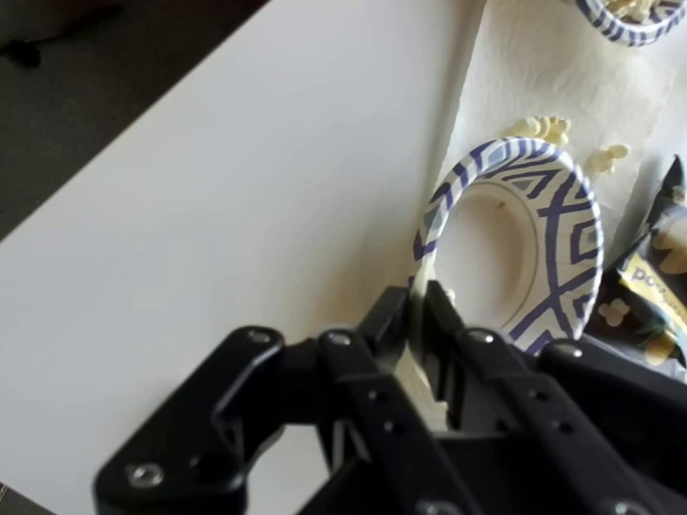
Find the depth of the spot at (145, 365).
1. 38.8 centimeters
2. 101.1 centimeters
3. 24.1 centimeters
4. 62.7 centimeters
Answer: 3.
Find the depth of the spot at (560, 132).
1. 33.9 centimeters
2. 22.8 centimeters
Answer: 1.
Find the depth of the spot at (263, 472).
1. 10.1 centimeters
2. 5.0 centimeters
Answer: 1.
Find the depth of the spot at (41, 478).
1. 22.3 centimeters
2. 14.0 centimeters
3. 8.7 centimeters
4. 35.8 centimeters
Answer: 1.
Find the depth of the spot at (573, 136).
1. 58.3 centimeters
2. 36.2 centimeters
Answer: 2.
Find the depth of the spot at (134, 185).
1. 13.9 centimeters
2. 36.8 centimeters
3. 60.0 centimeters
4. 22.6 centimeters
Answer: 4.
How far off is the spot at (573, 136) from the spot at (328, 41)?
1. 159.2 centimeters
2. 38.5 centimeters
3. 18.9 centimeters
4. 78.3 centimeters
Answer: 3.
